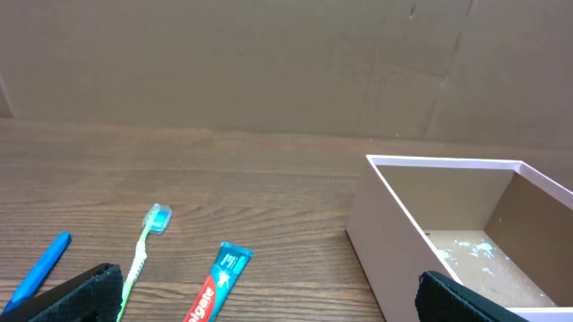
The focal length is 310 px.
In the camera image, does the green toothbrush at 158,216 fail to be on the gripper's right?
yes

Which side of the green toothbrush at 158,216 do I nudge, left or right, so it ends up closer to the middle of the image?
left

